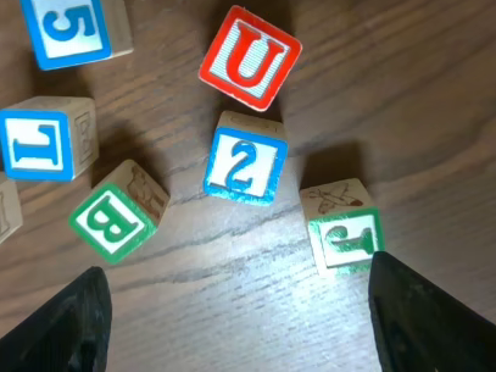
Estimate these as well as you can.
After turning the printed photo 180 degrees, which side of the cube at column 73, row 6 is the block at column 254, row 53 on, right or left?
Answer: left
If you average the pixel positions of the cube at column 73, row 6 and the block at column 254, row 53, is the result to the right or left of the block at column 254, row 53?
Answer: left
